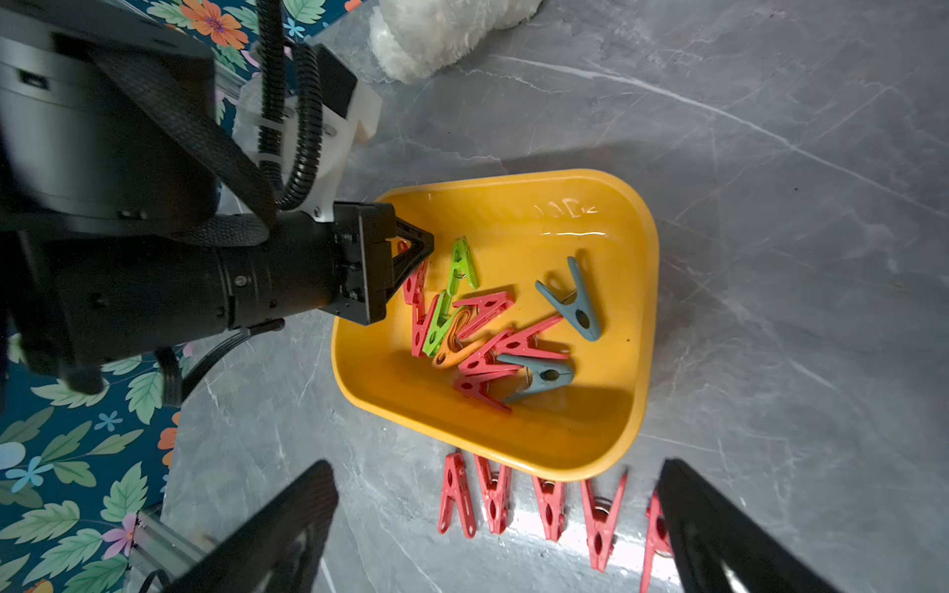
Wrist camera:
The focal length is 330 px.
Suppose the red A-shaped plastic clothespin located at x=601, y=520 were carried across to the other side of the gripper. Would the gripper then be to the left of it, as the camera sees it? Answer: No
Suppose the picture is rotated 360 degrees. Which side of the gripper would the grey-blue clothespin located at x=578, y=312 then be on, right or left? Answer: Right
